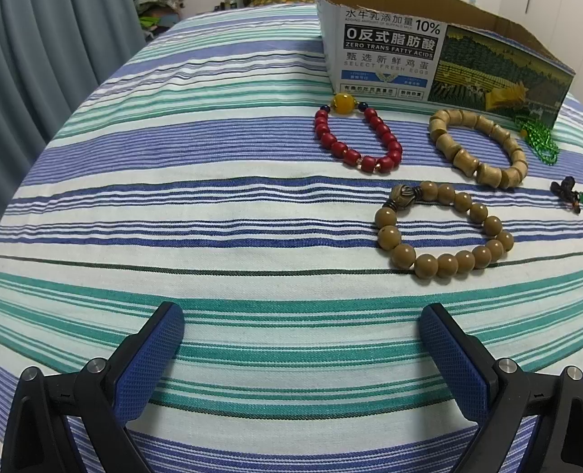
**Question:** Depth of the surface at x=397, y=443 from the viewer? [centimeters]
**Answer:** ~7.9 centimeters

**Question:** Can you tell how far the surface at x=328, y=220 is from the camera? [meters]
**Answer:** ~0.139 meters

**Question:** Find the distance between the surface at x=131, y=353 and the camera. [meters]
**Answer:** ~0.073 meters

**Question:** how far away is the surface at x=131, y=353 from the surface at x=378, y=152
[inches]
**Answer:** ~6.7 inches

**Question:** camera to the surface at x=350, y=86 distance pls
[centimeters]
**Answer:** ~20.6 centimeters

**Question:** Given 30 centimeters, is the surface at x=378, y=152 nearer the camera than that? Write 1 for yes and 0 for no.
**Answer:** 1

